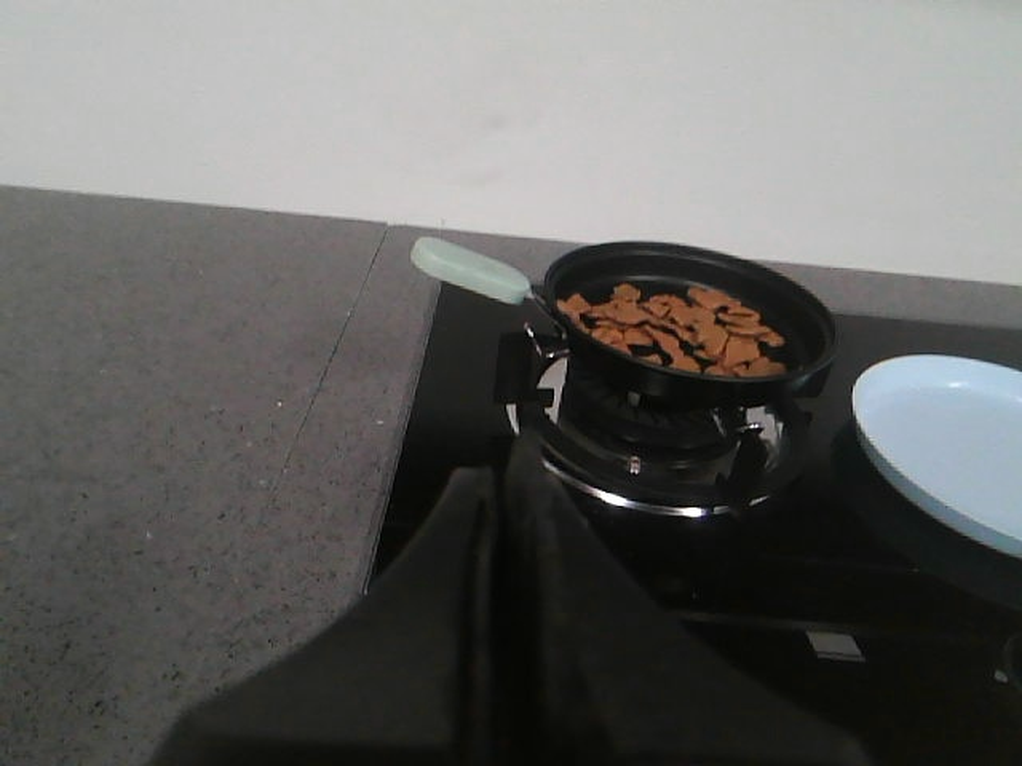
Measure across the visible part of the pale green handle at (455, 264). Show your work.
Physical span ~ 6.5 cm
Edge pixels: (412, 249), (531, 291)
Span in pixels = sqrt((531 - 412)**2 + (291 - 249)**2) = 126 px
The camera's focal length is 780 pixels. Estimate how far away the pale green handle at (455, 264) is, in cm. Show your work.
Distance from the camera = focal length * physical span / span in pixels = 780 * 6.5 / 126 = 40.2 cm
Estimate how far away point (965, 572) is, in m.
0.401
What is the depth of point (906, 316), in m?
0.645
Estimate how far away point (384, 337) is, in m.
0.552
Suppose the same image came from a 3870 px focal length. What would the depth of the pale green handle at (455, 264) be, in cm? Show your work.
Distance from the camera = focal length * physical span / span in pixels = 3870 * 6.5 / 126 = 199.6 cm
